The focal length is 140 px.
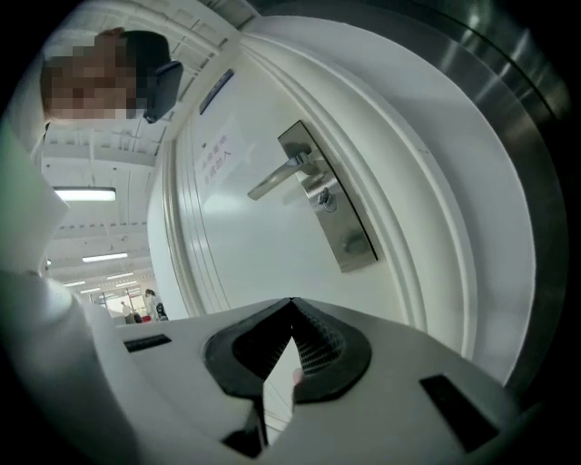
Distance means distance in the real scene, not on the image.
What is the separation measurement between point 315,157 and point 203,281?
24.90 inches

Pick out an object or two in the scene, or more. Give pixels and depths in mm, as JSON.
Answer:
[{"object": "keyhole", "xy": [327, 202], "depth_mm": 236}]

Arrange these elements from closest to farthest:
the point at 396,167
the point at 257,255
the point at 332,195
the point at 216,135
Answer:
1. the point at 396,167
2. the point at 332,195
3. the point at 257,255
4. the point at 216,135

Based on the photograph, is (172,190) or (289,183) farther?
(172,190)

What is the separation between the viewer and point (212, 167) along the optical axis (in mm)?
436

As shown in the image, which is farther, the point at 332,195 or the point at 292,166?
the point at 332,195

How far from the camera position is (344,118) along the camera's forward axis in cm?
17.6

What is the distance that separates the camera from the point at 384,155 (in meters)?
0.153

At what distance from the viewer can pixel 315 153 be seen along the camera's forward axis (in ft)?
0.779

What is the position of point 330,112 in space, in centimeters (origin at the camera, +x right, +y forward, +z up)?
(6.7, 18.7, 20.6)

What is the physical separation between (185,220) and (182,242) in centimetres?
13.2

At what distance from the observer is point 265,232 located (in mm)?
322

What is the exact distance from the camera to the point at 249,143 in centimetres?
33.7

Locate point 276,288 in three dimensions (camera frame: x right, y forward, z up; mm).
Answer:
(-38, 316, -140)

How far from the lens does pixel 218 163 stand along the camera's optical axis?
416 millimetres

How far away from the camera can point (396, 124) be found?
12.9 centimetres

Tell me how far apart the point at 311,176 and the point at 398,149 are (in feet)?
0.492

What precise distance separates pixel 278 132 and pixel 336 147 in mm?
170
